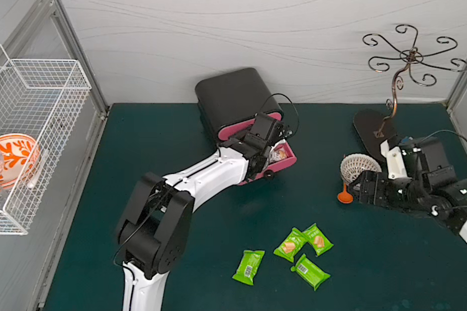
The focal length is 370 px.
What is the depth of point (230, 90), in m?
1.075
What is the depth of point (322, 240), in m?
0.920
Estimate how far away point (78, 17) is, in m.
1.018
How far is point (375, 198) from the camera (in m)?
0.693
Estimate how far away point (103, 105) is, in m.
1.252
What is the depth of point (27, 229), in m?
0.607
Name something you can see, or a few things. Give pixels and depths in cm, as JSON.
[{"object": "green cookie packet", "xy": [251, 261], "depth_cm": 87.4}, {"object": "white wire basket", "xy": [10, 126], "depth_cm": 75.8}, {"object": "black metal jewelry stand", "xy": [412, 56], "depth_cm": 90.5}, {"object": "orange patterned bowl", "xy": [22, 155], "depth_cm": 68.5}]
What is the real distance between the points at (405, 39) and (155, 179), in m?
0.742
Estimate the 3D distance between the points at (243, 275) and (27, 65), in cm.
66.4
